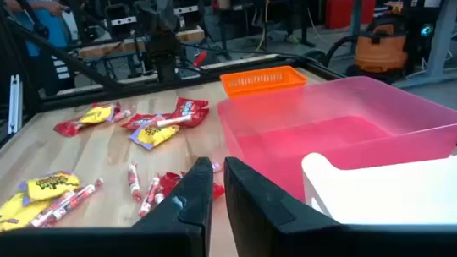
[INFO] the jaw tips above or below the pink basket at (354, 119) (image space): below
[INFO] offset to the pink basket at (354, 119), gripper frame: right: 25.1 centimeters, down: 9.7 centimeters and forward: 33.7 centimeters
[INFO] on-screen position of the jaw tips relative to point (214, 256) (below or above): above
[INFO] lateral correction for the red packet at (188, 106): left
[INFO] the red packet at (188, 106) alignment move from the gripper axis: left: 3.0 centimeters and down: 9.9 centimeters
